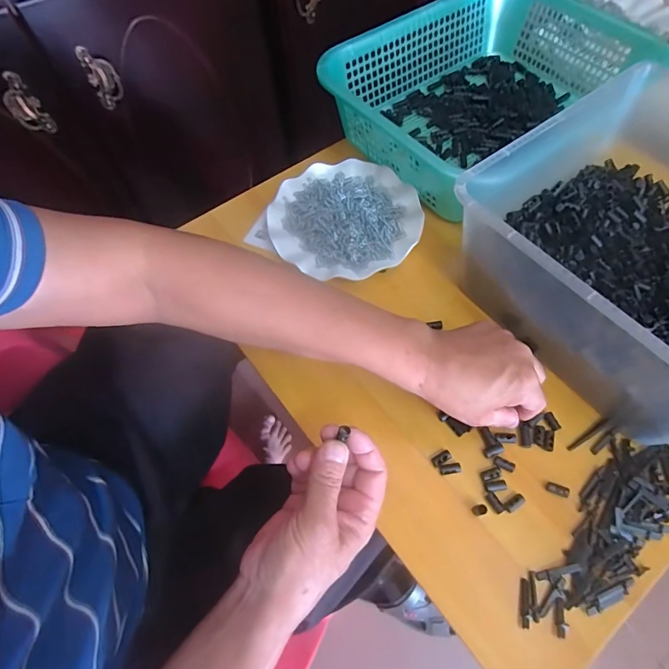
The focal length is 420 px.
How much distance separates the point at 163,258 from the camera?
31.0 cm

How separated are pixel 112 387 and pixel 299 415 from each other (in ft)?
0.74

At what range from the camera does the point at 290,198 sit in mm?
532

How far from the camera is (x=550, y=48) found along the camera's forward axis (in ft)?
2.07

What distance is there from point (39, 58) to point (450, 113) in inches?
22.52

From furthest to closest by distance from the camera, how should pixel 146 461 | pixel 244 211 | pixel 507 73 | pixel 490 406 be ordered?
1. pixel 507 73
2. pixel 244 211
3. pixel 146 461
4. pixel 490 406

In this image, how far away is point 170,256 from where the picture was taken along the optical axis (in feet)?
1.02

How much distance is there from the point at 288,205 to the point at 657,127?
613 millimetres

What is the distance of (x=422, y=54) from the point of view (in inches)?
24.18

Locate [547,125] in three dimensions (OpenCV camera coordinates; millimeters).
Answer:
(202, -197, 392)

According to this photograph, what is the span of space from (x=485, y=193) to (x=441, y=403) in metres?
0.23

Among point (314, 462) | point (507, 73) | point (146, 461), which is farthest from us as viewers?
point (507, 73)

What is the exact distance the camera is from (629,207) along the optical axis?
18.44 inches

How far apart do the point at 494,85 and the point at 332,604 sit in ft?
2.41

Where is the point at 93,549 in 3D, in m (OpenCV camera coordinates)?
(-0.186, 0.167, 0.329)

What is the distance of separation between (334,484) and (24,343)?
41.1 cm

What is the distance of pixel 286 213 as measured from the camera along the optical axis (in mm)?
522

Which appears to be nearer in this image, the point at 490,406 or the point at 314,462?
the point at 314,462

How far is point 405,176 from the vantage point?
1.764ft

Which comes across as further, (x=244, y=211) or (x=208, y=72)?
(x=208, y=72)

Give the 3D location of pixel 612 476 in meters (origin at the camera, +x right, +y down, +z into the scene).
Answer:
(0.252, 0.129, 0.366)

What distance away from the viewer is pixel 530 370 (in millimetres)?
328

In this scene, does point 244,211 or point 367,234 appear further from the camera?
point 244,211
